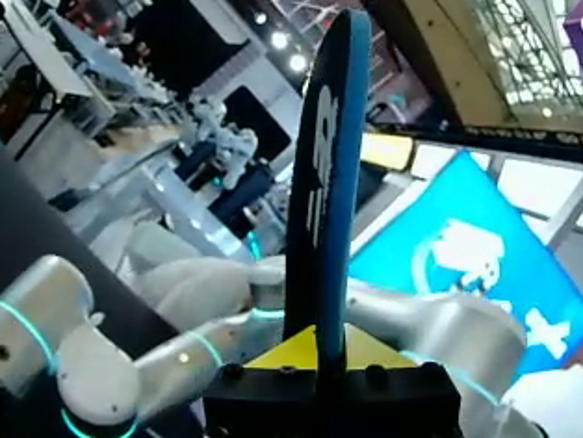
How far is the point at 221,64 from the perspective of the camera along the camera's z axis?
19.897ft

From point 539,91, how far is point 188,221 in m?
5.36

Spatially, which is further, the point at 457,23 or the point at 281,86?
the point at 281,86

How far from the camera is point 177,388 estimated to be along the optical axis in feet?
1.61

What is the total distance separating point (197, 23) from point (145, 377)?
6480mm

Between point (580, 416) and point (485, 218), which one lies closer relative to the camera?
point (580, 416)

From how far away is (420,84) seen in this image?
636.4 centimetres

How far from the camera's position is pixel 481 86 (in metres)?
5.71

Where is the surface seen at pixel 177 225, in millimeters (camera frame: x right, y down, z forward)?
(-635, 45, 2125)

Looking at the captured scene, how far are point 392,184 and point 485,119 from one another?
2196mm

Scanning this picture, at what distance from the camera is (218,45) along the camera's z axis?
5975 mm

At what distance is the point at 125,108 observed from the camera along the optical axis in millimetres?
3082

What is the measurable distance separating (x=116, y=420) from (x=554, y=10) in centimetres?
628.2

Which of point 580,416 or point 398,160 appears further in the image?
point 398,160

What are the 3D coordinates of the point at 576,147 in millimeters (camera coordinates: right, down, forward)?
(3199, -737, 3533)

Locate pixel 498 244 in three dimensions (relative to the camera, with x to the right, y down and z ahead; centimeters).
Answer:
(77.0, 11.0, 132.9)

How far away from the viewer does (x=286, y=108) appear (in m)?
6.34

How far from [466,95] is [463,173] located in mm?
5431

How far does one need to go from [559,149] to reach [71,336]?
4.76m

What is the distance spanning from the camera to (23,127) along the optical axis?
1.95 metres

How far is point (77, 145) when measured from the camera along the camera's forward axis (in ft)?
7.06

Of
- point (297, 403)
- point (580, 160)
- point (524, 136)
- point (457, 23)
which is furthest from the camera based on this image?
point (457, 23)

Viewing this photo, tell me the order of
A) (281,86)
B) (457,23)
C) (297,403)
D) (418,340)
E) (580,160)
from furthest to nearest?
1. (281,86)
2. (457,23)
3. (580,160)
4. (418,340)
5. (297,403)
